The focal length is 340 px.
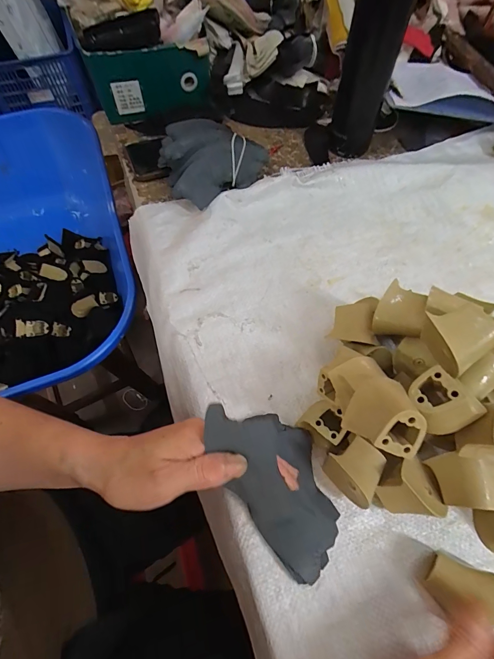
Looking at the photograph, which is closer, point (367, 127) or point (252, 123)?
point (367, 127)

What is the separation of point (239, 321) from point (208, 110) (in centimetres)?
40.9

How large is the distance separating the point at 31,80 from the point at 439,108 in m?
1.613

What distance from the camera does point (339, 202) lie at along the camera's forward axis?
0.464 meters

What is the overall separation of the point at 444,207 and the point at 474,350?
0.958 feet

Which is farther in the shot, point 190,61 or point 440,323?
point 190,61

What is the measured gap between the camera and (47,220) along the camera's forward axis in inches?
30.84

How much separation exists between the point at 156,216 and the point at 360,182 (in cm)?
28.3

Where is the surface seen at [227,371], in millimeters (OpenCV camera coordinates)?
(-20, 42, 343)

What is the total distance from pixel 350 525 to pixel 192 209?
39.3cm

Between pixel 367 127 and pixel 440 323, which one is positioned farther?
pixel 367 127

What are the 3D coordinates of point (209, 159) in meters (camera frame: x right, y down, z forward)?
(-0.047, -0.215, 0.421)

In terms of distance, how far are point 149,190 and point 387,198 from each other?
327 millimetres

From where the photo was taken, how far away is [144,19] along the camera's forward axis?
1.671 feet

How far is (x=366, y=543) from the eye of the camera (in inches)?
10.88

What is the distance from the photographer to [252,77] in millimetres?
561

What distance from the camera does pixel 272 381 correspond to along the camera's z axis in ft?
1.106

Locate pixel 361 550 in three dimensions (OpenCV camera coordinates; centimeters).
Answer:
(9.3, 17.8, 27.4)

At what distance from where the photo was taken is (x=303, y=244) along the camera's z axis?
42.4cm

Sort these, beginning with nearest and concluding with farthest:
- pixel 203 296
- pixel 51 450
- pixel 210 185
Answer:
pixel 51 450, pixel 203 296, pixel 210 185

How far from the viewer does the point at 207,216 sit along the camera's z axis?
42.7 cm

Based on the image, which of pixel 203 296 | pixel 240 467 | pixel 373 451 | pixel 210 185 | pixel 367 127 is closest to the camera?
pixel 240 467

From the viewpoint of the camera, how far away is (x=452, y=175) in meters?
0.451
